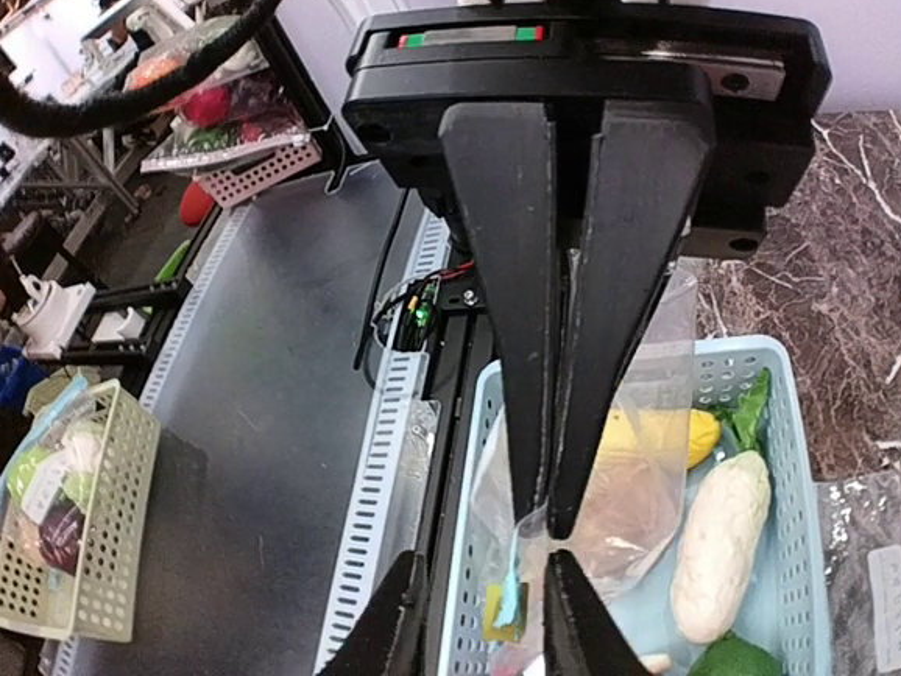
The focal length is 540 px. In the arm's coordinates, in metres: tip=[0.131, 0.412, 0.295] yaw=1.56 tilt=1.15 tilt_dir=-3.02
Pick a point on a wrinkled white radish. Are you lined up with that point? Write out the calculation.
Wrinkled white radish: at (728, 511)
Spot straight below the gripper: (610, 638)
Offset right in the image: about 0.084 m
Offset up in the image: about 0.064 m
Image right, in the arm's axes = (cos(yaw), sin(yaw)) = (cos(1.56), sin(1.56)) = (0.011, 1.000)
Image up, in the arm's axes = (-sin(yaw), cos(yaw)) = (-1.000, 0.011)
Move = offset right * image right + offset up * image up = 0.084 * (0.011, 1.000) + 0.064 * (-1.000, 0.011) = (-0.063, 0.085) m
New position = tip + move = (0.131, 0.412) + (-0.063, 0.085) = (0.068, 0.497) m
Distance to move = sqrt((-0.063)^2 + 0.085^2) = 0.106 m
Lined up (within 0.02 m)? 0.106 >= 0.02, so no
